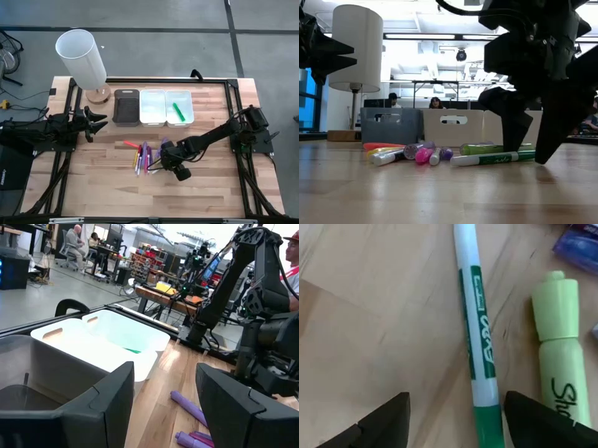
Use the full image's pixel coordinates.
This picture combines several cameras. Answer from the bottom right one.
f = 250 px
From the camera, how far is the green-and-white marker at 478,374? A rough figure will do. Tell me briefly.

The range from the camera to the green-and-white marker at 478,374 is 10cm.

